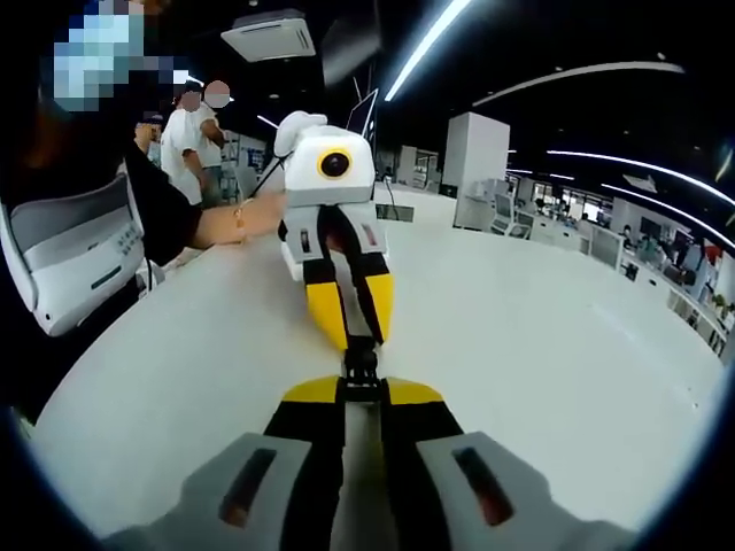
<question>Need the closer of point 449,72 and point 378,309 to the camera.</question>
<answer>Point 378,309.</answer>
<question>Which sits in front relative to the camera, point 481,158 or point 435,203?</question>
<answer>Point 435,203.</answer>
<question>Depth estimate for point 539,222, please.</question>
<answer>7.1 feet.</answer>
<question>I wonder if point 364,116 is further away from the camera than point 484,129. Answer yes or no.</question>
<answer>No.</answer>
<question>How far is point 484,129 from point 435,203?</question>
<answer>9.2 feet.</answer>
